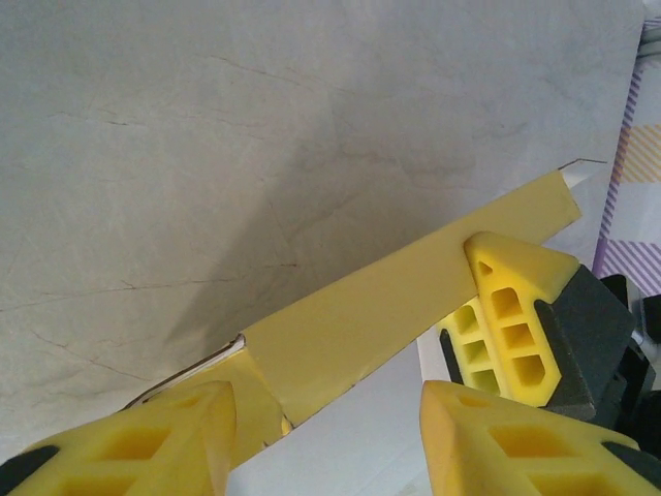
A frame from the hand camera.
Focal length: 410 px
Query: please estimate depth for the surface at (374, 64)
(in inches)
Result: Roughly 11.0 inches from the viewpoint.
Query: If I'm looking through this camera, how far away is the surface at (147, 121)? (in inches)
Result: I'd say 7.8 inches.
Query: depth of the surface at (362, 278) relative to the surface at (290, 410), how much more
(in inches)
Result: Around 1.0 inches, I think.
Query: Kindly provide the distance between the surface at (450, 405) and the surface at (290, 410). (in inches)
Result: Straight line: 1.8 inches.
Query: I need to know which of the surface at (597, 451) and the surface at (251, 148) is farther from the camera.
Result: I think the surface at (251, 148).
